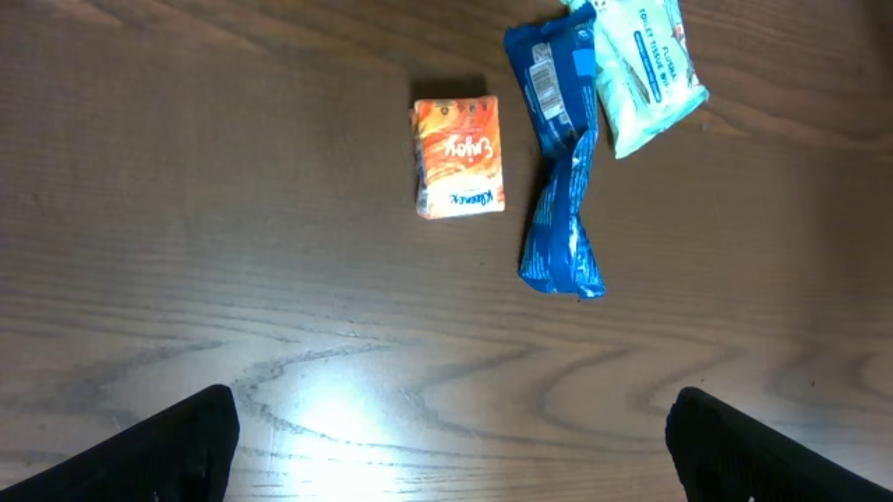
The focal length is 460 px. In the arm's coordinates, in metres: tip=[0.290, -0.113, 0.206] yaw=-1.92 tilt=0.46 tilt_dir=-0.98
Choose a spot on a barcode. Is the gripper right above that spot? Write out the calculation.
Barcode: pixel (544, 77)
Spot straight below the gripper: (357, 272)
Error right in the image ≈ 0.116 m
Error up in the image ≈ 0.128 m
Image right, in the arm's axes = (cos(yaw), sin(yaw)) = (cos(-1.92), sin(-1.92)) = (-0.342, -0.940)
Image up, in the arm's axes = (-sin(yaw), cos(yaw)) = (0.940, -0.342)
Move = error right × image right + error up × image up = 0.116 × (-0.342, -0.940) + 0.128 × (0.940, -0.342) = (0.081, -0.153) m
Goal = tip + move = (0.290, -0.113) + (0.081, -0.153) = (0.371, -0.266) m
Distance to move = √(0.081² + (-0.153)²) = 0.173 m
Lined up (within 0.02 m)? 0.173 ≥ 0.02, so no
